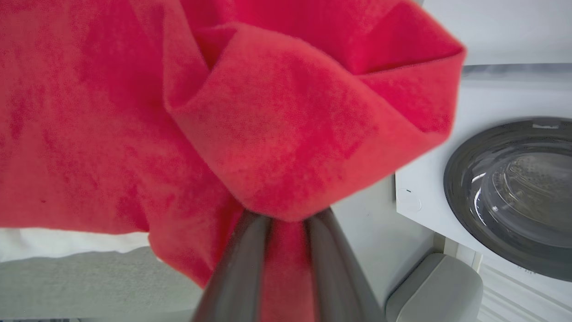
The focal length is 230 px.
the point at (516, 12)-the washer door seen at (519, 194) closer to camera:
the point at (516, 12)
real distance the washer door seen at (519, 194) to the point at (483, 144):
20.5 centimetres
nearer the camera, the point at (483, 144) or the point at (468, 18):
the point at (468, 18)
